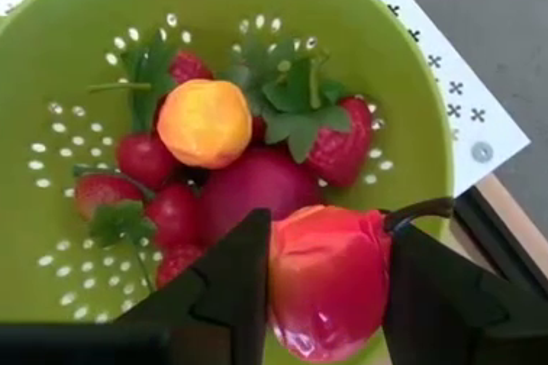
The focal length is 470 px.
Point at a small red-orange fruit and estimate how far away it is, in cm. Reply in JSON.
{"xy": [328, 274], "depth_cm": 8.7}
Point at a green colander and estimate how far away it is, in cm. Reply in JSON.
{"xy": [31, 60], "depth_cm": 15.9}
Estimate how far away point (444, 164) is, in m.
0.138
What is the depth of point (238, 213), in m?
0.158
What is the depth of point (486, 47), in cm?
125.5
